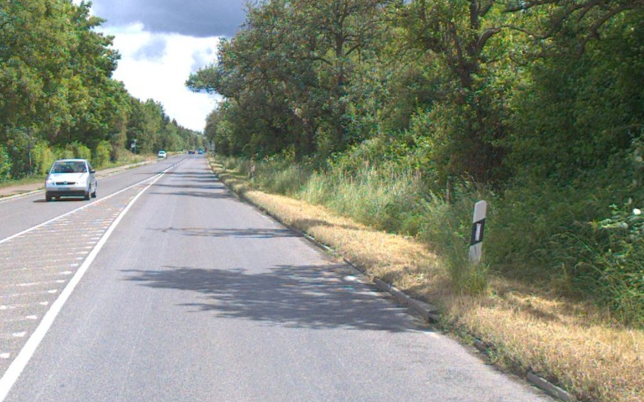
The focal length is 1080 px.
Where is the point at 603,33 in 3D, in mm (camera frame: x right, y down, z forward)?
(4142, -2375, 16396)

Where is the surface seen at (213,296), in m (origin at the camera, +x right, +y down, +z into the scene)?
(-1.21, 1.02, 12.03)

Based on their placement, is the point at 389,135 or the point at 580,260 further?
the point at 389,135

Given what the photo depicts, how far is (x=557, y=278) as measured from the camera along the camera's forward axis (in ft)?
43.8

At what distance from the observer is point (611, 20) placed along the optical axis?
53.4 feet

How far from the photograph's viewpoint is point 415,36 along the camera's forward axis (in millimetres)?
22459

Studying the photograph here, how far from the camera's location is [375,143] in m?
38.9

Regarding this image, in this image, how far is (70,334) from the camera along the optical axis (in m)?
9.25

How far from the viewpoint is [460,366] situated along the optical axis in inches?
331

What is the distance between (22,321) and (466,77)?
14.5 metres

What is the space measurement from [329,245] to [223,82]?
58.3m

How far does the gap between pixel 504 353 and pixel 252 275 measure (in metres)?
6.35

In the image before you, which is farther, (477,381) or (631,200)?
(631,200)

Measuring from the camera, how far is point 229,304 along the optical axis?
1142cm

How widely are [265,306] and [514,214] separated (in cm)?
512

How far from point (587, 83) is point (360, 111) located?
26.5 meters

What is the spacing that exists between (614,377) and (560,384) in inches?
21.8

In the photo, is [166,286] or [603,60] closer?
[166,286]

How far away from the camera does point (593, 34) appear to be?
15.2m

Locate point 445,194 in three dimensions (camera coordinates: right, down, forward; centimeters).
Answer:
(251, -13, 2244)

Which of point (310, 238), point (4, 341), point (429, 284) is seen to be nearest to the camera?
point (4, 341)

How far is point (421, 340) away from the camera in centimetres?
961

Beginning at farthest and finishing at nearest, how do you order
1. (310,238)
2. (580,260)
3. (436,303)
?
(310,238) > (580,260) > (436,303)
